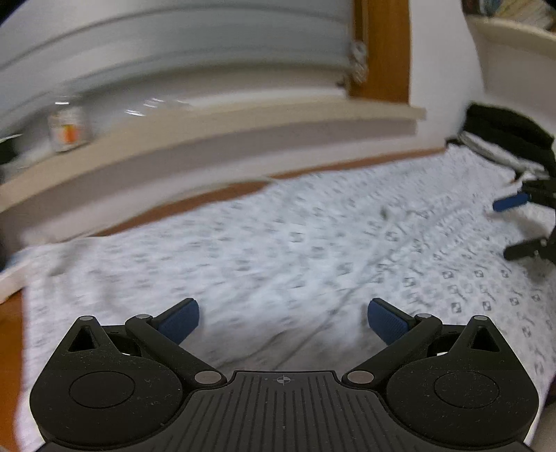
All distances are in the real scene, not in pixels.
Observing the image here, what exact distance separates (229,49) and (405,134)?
408mm

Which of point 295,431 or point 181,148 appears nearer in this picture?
point 295,431

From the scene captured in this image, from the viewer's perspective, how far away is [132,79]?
0.270 metres

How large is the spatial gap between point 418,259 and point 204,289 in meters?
0.185

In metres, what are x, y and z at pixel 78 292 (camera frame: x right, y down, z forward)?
(-0.171, 0.045, 0.164)

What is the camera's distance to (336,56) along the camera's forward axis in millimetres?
406

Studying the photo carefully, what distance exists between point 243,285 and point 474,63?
97.6cm

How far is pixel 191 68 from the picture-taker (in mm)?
308

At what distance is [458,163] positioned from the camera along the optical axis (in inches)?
18.28

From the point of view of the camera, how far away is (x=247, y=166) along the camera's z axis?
1.196ft

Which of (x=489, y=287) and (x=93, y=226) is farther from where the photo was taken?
(x=93, y=226)

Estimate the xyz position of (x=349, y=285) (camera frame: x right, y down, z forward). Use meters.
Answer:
(0.047, 0.035, 0.185)

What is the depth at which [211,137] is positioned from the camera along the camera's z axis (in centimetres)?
31.7

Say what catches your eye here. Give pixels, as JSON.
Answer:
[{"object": "pale window ledge", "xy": [207, 136]}, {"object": "wooden tabletop", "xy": [10, 333]}, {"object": "small jar", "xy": [67, 129]}]

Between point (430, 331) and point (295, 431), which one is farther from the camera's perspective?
point (430, 331)

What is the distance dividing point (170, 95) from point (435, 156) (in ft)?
1.726

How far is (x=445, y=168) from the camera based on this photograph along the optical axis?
42.8cm

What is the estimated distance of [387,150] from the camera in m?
0.501
